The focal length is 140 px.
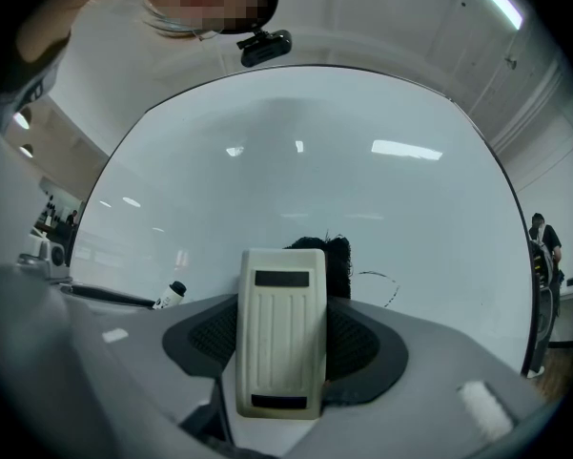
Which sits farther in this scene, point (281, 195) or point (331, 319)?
point (281, 195)

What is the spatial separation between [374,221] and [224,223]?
0.493ft

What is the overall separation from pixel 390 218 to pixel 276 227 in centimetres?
11.5

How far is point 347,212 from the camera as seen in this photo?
0.13 metres

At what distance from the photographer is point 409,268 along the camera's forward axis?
0.11 meters

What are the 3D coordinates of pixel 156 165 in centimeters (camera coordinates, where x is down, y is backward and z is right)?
(-11.0, -18.5, -22.5)

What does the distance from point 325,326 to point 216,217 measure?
140 millimetres

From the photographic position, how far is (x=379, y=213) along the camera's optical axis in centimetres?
13.0

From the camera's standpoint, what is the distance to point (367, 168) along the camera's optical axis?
5.71 inches

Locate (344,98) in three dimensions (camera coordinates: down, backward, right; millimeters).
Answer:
(-226, -188, 103)

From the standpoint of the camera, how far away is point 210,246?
0.14m

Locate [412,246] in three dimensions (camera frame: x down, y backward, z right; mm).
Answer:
(18, -117, 124)

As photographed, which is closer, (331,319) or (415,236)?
(331,319)

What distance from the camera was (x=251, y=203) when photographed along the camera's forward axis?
0.480 feet

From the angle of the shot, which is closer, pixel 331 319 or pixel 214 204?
pixel 331 319

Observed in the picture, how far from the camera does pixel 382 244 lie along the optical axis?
4.77 inches

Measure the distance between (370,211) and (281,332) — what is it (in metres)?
0.13

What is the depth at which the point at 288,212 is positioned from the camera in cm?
14.0

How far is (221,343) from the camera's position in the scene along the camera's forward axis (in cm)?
6.1

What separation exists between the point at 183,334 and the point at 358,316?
74 millimetres

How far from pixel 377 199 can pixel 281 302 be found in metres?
0.13
